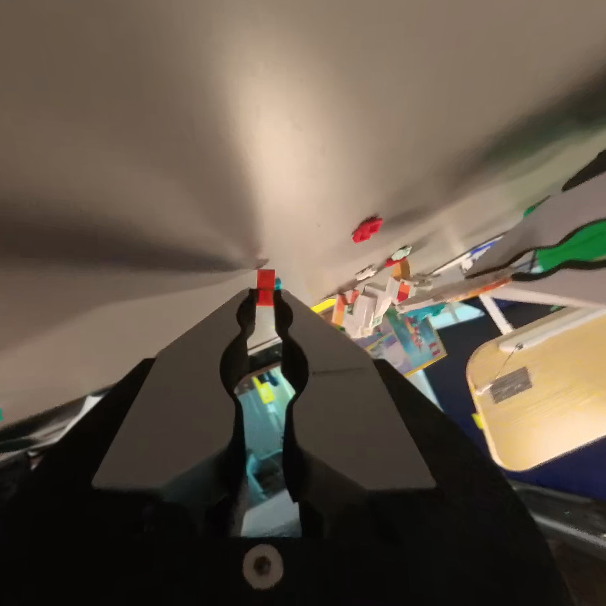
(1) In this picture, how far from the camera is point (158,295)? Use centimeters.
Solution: I'd say 13.1 cm.
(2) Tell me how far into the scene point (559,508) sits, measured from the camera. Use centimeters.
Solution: I'd estimate 176.8 cm.
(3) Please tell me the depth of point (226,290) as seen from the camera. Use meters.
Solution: Roughly 0.167 m.
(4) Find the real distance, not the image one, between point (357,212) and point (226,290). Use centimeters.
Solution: That's roughly 6.9 cm.
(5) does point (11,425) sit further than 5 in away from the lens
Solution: Yes
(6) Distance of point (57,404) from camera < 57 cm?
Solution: Yes
